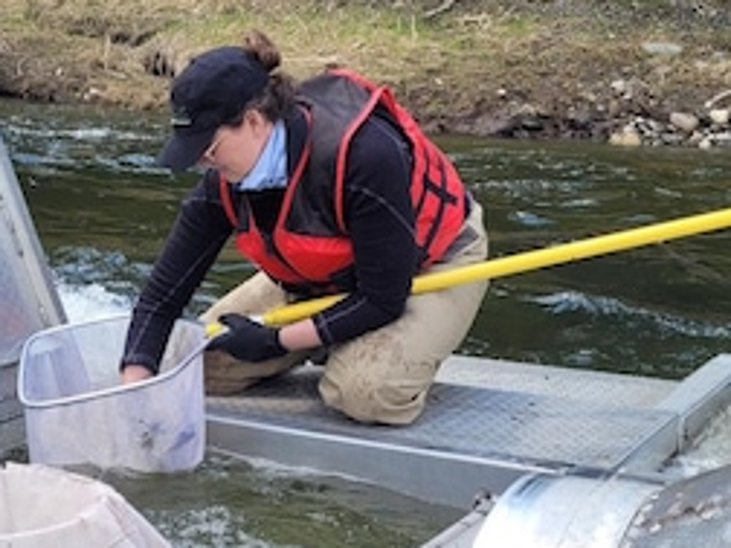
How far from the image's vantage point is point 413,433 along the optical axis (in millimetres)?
4459

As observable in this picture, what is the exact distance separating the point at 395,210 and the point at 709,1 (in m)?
10.7

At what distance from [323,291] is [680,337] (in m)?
2.89

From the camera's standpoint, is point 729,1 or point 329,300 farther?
point 729,1

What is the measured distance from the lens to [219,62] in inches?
158

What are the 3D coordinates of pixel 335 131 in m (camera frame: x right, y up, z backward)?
(-0.09, 0.41, -4.23)

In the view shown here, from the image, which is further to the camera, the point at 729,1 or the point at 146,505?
the point at 729,1

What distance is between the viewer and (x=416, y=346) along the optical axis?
450 centimetres

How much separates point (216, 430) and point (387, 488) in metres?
0.63

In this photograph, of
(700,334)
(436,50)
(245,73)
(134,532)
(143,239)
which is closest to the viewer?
(134,532)

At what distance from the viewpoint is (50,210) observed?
1001 cm

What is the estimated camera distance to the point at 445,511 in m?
4.21

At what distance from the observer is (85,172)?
1123 cm

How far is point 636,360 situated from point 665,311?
3.12ft

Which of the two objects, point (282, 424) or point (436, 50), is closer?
point (282, 424)

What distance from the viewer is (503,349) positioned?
22.7 feet

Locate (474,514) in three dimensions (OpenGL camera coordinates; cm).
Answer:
(26, -58, -348)

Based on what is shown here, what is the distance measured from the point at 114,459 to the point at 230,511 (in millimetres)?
362

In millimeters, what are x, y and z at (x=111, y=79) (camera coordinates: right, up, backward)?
(-2596, 1984, -14795)

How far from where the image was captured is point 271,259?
15.2ft

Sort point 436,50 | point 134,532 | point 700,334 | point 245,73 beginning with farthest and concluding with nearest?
1. point 436,50
2. point 700,334
3. point 245,73
4. point 134,532

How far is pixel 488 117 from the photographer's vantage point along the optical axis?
12613 mm

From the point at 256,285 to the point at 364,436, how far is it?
899mm
